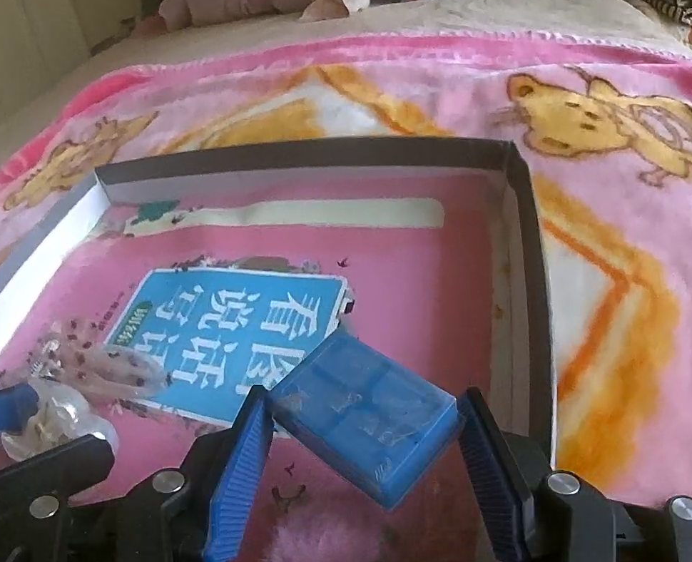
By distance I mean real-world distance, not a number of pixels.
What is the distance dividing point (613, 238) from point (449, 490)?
0.155 metres

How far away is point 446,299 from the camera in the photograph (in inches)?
7.53

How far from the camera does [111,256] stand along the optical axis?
26.5 cm

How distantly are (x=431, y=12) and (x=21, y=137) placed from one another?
3.035ft

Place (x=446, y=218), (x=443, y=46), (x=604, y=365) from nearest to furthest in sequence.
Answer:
(x=604, y=365)
(x=446, y=218)
(x=443, y=46)

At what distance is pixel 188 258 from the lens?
0.799ft

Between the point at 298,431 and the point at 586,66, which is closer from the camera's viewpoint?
the point at 298,431

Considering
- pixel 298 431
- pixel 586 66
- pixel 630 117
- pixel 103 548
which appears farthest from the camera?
pixel 586 66

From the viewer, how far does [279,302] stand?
0.203 metres

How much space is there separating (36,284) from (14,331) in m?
0.037

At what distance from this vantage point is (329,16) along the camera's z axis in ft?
2.712

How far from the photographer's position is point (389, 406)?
0.101 m

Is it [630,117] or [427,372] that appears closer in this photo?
[427,372]

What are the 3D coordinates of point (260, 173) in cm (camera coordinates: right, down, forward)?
(-5.4, -6.7, 26.6)

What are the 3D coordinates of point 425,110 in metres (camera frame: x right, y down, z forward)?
(0.066, -0.145, 0.348)

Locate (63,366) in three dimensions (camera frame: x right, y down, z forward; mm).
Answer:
(-127, 38, 164)

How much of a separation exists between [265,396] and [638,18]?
3.280 ft

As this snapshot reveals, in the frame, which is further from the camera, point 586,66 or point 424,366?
point 586,66

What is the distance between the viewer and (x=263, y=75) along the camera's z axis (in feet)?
1.497

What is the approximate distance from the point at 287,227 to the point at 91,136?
16.19 inches

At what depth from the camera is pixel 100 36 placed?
6.952ft

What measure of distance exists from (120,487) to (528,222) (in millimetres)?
201

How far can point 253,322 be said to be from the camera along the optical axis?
197 mm
